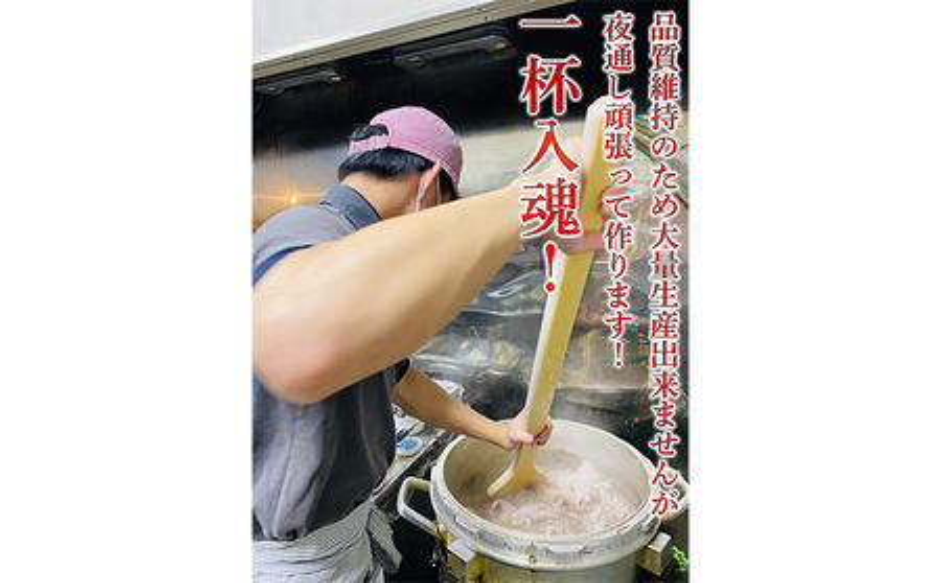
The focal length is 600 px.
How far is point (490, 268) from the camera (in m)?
1.169
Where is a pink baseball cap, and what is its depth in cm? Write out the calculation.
Pixel: (417, 138)
Edges: (371, 122), (463, 155)
Apparent size = √((463 − 371)² + (155 − 122)²) = 98 px
Real size ≈ 20.6 cm
Depth = focal length × real size / apparent size = 600 × 20.6 / 98 = 126.1 cm
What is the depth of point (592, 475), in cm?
132.9
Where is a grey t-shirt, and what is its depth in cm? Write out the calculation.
Pixel: (325, 429)
Edges: (312, 529), (333, 187)
Apparent size = √((333 − 312)² + (529 − 187)²) = 343 px
Real size ≈ 69.8 cm
Depth = focal length × real size / apparent size = 600 × 69.8 / 343 = 122.1 cm
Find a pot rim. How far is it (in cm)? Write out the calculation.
Pixel: (538, 542)
Edges: (435, 512), (657, 525)
Apparent size = √((657 − 435)² + (525 − 512)²) = 222 px
Real size ≈ 44.8 cm
Depth = focal length × real size / apparent size = 600 × 44.8 / 222 = 121.1 cm
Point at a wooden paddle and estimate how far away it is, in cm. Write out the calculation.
Pixel: (563, 306)
Edges: (517, 485), (609, 101)
Apparent size = √((609 − 517)² + (485 − 101)²) = 395 px
Real size ≈ 81.9 cm
Depth = focal length × real size / apparent size = 600 × 81.9 / 395 = 124.4 cm
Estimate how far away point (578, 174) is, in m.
1.184
